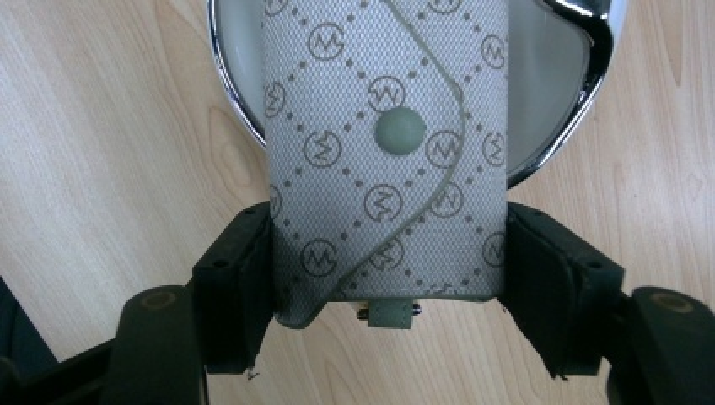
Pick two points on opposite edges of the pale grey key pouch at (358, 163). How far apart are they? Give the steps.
Actual size ≈ 5.2 cm
Edges: (270, 163), (505, 163)
Apparent size = 505 - 270 = 235 px
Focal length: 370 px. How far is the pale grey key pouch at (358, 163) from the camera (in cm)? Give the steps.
Depth = focal length · actual size / apparent size = 370 · 5.2 / 235 = 8.2 cm
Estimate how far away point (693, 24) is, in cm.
23.3
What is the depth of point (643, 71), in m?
0.23
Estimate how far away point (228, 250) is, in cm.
7.2
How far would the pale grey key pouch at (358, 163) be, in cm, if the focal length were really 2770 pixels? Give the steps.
Depth = focal length · actual size / apparent size = 2770 · 5.2 / 235 = 61.3 cm
